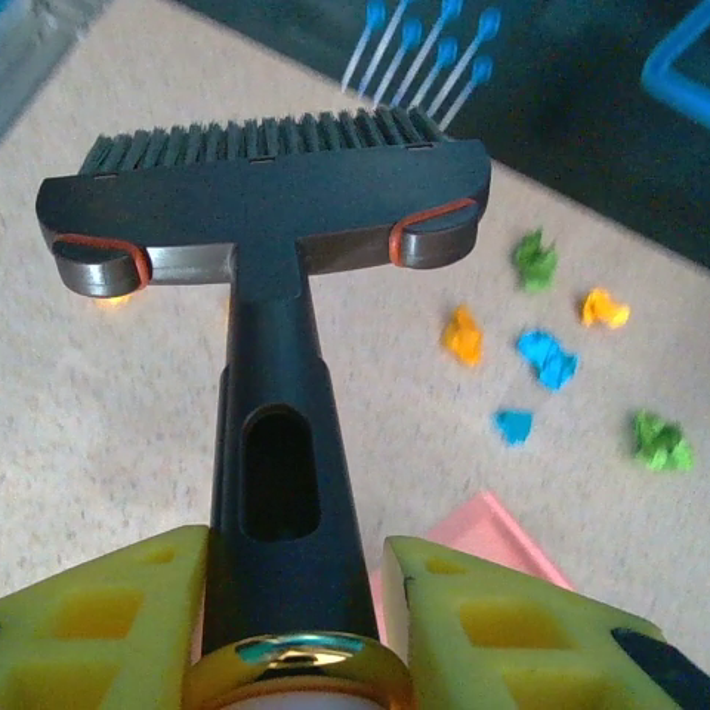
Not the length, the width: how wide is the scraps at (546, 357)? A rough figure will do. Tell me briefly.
That'd be about 3 centimetres.
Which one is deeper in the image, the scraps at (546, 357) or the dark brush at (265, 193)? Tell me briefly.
It would be the scraps.
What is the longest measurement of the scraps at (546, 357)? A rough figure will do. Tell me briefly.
About 6 centimetres.
